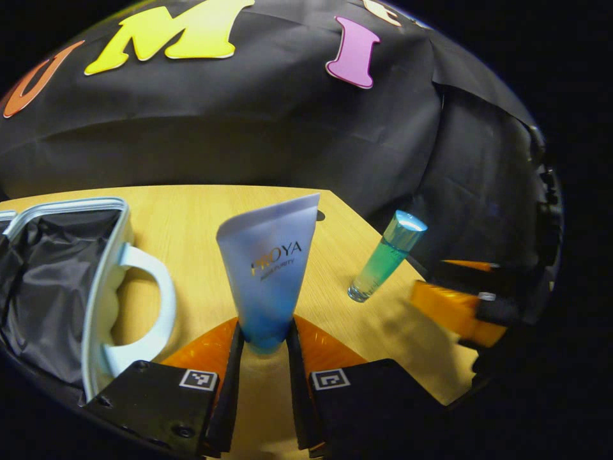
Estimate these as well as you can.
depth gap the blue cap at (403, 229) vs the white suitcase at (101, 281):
9.2 centimetres
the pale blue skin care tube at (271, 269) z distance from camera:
8.2 centimetres
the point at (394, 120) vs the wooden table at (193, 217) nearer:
the wooden table at (193, 217)
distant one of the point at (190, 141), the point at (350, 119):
the point at (350, 119)
